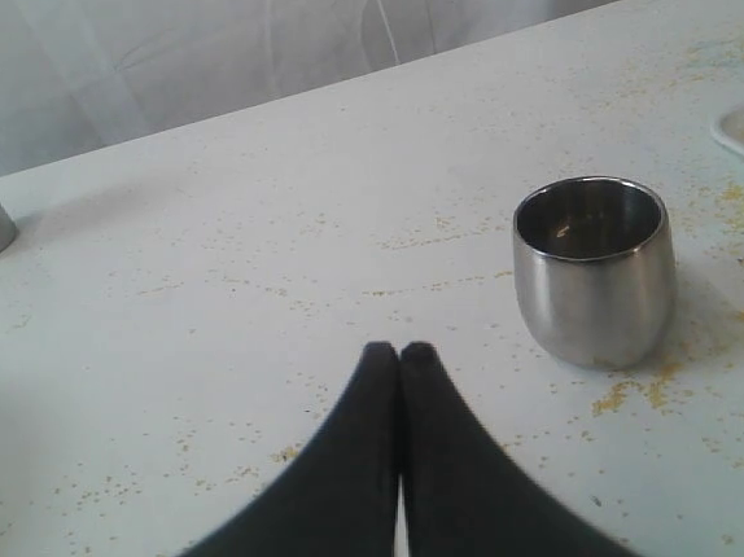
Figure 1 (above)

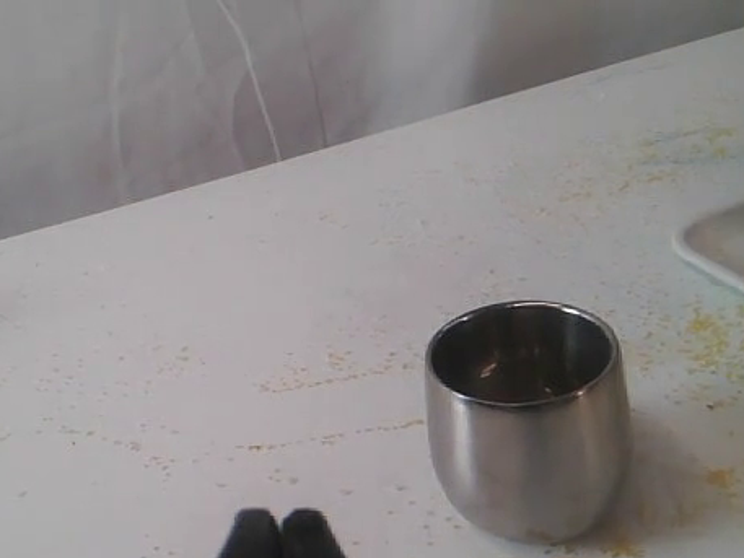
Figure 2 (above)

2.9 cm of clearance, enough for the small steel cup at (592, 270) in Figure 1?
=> nope
